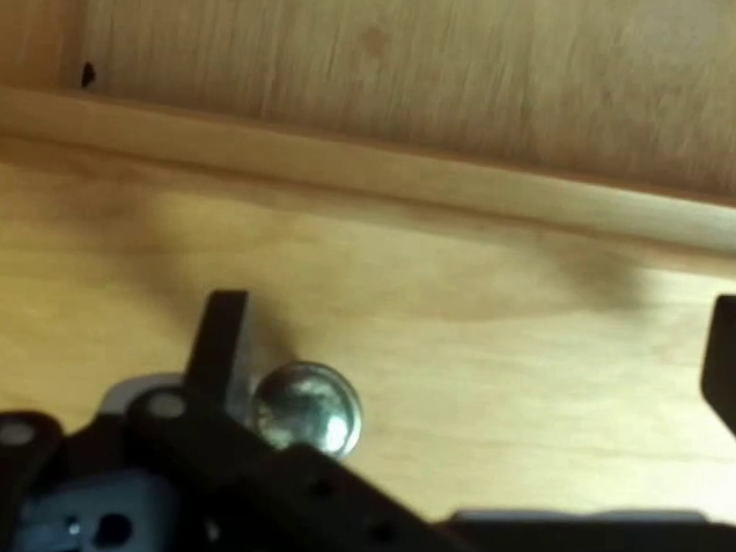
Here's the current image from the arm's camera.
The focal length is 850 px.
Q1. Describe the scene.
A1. A dark gripper reaches in from the bottom and right edges over light-coloured wood. A shiny, round metal object sits beside the left finger. A raised wooden edge runs across the upper part of the view, with more wood beyond it.

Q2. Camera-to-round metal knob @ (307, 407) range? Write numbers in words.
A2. One hundred fifty-seven millimetres

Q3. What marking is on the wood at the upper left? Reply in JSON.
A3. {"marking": "small dark spot"}

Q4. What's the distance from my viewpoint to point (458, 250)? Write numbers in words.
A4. One hundred sixty-seven millimetres

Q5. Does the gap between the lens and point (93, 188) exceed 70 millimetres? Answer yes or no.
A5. Yes

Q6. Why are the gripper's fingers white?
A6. They aren't white; the gripper's fingers are black.

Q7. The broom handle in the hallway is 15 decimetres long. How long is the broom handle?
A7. 15 decimetres

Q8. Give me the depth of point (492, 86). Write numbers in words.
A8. Three hundred seventeen millimetres

